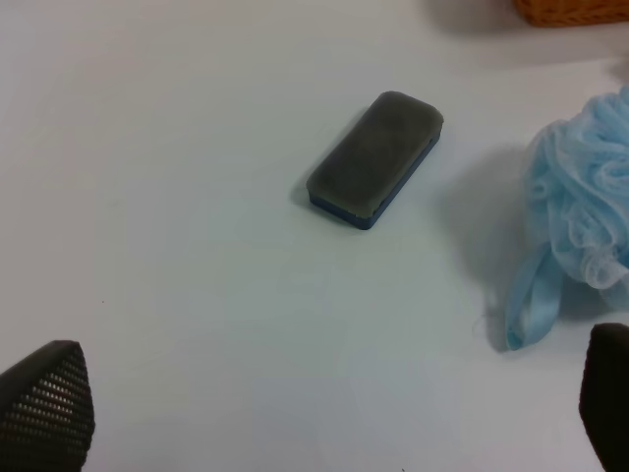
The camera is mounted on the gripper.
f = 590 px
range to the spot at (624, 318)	28.7 cm.
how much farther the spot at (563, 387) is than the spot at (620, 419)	16.0 cm.
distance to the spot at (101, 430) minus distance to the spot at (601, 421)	16.1 cm.
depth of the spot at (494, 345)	28.1 cm.
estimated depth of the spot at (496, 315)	28.9 cm.
